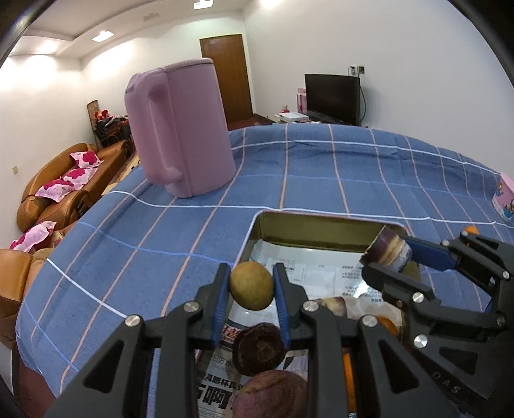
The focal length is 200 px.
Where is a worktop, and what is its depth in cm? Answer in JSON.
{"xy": [321, 167], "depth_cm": 32.5}
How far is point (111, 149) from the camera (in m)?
2.480
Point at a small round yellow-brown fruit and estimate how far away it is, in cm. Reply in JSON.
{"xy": [251, 285], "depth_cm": 10.0}
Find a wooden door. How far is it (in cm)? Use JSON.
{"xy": [226, 77], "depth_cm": 330.4}
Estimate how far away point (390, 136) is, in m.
0.304
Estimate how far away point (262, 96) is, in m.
3.315
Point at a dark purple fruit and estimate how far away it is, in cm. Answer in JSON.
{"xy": [259, 349], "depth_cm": 10.8}
